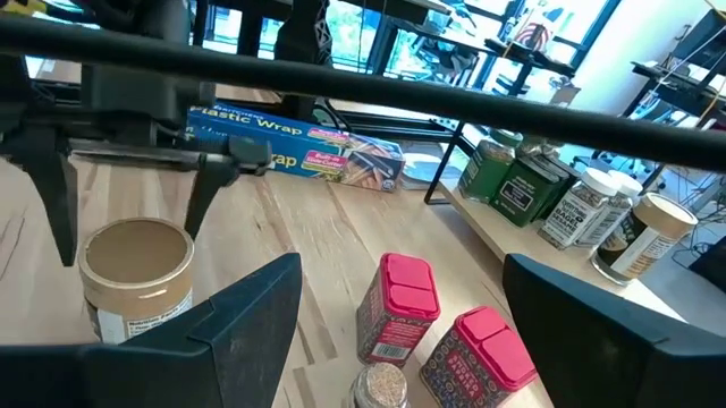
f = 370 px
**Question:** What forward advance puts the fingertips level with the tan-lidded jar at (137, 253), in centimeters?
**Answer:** approximately 10.7 cm

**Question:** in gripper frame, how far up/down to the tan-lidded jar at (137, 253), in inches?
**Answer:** 2.0 in down

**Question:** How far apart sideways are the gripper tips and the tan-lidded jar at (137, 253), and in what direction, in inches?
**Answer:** 6.1 in to the left

